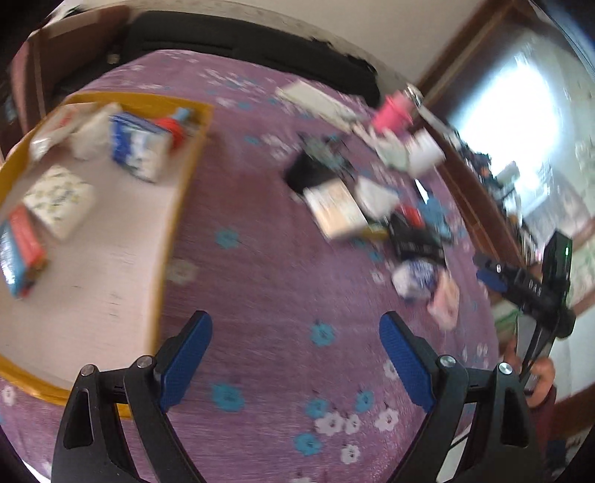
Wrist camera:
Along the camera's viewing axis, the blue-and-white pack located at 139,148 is fifteen centimetres out.
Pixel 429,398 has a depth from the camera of six centimetres.
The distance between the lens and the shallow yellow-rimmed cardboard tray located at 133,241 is fifteen centimetres.
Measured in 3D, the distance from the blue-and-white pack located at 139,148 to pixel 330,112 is forty-six centimetres.
